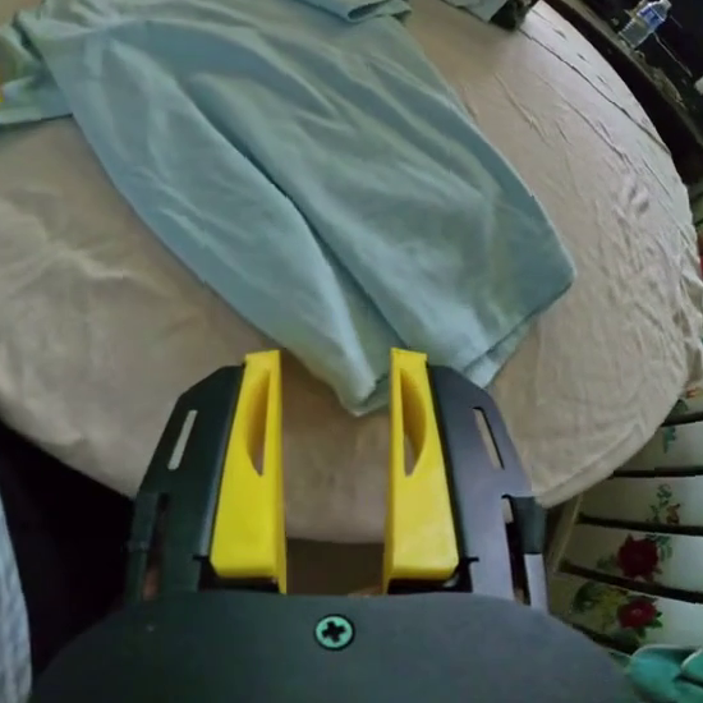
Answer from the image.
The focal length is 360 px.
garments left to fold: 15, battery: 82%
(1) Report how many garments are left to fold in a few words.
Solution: 15 garments
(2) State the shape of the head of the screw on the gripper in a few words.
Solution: Round, with a cross-shaped recess
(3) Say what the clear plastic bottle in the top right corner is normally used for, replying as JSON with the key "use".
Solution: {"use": "holding drinking water"}
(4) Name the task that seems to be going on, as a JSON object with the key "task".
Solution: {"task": "handling or folding a piece of clothing"}
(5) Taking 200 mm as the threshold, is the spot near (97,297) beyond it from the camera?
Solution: No
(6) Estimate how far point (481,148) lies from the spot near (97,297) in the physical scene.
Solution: About 262 mm
